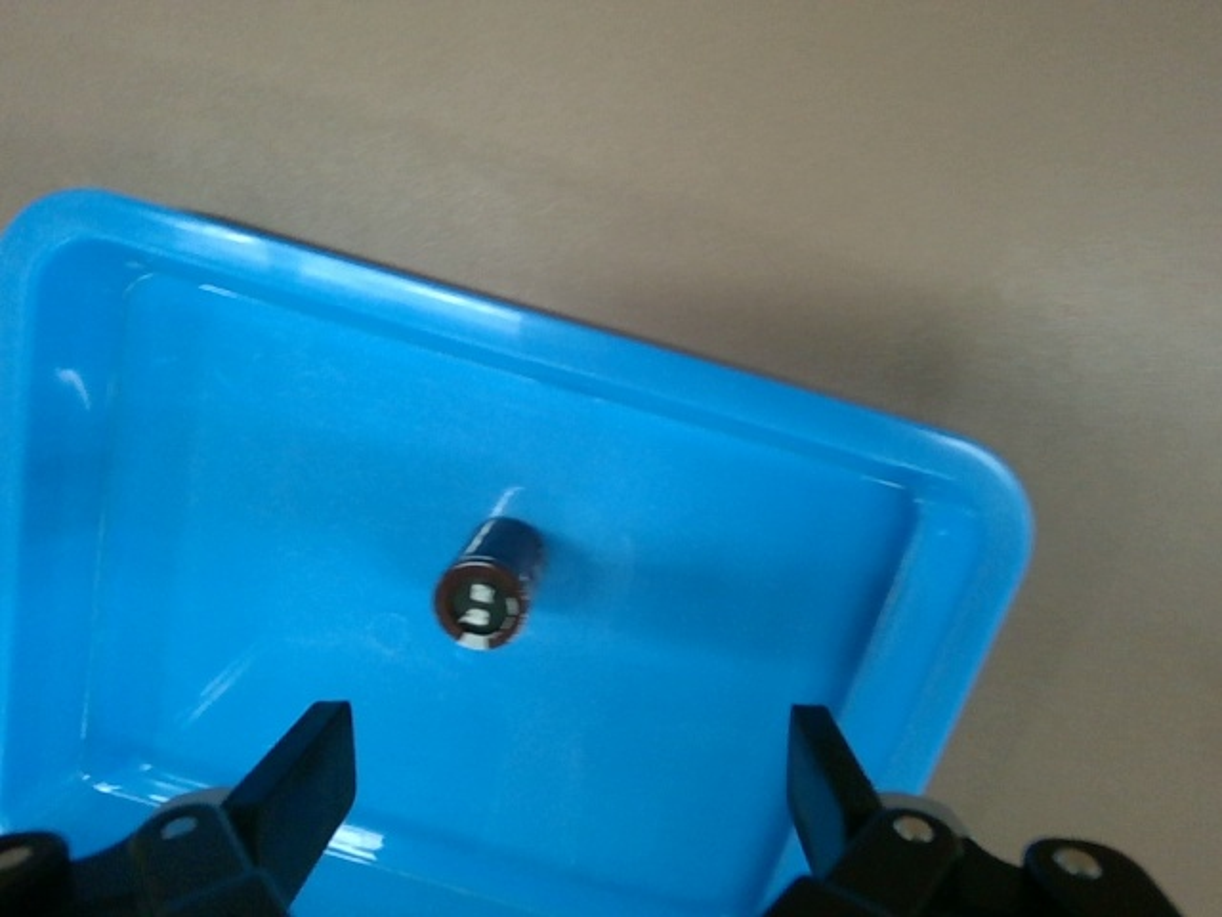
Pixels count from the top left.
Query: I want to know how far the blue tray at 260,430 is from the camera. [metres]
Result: Approximately 0.259 metres.
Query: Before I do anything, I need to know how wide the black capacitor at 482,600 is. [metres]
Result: Approximately 0.026 metres.
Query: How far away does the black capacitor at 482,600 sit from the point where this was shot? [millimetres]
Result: Approximately 226 millimetres.
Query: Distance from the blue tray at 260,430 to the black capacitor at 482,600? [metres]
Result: Approximately 0.105 metres.
